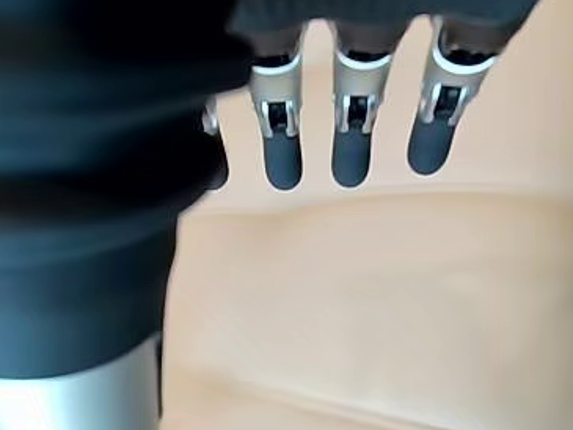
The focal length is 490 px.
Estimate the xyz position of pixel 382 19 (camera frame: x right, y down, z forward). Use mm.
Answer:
(15, -31, 87)

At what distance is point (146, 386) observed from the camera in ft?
0.20

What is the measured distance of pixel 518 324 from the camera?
0.36 metres

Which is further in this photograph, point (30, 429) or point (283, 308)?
point (283, 308)

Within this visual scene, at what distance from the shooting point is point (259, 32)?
74 millimetres

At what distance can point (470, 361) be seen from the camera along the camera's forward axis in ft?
1.17

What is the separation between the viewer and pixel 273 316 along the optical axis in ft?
1.60

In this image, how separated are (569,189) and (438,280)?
4.43 inches

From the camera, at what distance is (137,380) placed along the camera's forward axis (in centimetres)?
5.9

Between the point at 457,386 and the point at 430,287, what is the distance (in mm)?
78

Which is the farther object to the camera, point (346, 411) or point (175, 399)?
point (175, 399)

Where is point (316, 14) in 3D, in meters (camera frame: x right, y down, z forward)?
(0.004, -0.030, 0.081)

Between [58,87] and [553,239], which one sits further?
[553,239]

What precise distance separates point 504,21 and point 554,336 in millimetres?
318

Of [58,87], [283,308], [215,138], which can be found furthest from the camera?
[283,308]

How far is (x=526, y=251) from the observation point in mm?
373

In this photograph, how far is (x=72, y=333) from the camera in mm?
48

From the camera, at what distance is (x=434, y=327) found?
37.7 centimetres

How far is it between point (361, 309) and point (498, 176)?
149mm

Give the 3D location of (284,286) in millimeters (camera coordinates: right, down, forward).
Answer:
(-1, 72, 495)

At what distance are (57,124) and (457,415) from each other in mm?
365

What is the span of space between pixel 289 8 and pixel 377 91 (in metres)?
0.09

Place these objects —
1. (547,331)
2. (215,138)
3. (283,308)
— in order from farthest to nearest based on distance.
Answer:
(283,308) > (547,331) > (215,138)
